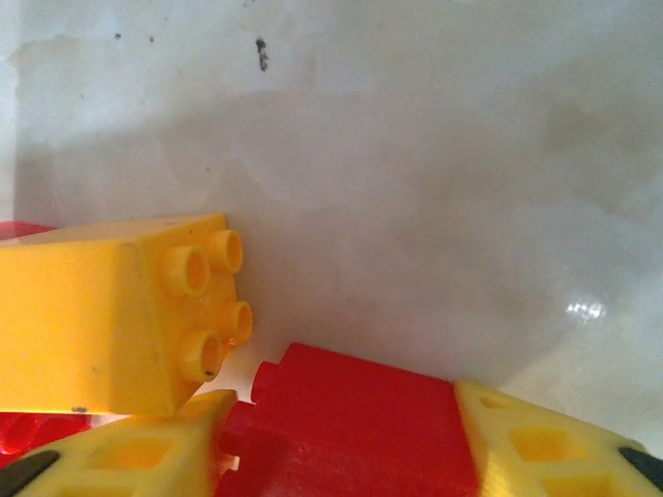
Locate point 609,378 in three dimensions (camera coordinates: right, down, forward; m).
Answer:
(0.059, 0.027, 0.085)

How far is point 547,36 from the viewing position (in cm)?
7.4

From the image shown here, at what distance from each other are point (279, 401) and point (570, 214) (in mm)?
67

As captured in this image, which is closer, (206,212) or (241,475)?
(241,475)

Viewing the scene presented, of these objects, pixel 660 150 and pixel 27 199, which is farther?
pixel 27 199

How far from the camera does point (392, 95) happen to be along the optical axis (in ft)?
0.267

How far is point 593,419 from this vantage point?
0.088m

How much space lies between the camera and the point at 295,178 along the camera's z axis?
0.089m

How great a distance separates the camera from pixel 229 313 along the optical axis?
0.087m

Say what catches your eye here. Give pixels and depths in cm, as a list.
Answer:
- yellow brick (104, 321): 6.8 cm
- red brick (352, 425): 7.2 cm

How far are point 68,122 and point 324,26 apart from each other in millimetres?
64

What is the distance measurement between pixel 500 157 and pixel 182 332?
0.228ft

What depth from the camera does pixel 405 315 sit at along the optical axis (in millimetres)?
91

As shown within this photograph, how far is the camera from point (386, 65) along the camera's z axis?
80mm

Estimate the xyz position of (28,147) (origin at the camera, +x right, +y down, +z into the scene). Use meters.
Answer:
(-0.074, -0.026, 0.099)

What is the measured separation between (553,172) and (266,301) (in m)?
0.067

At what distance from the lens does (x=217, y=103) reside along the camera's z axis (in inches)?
3.47
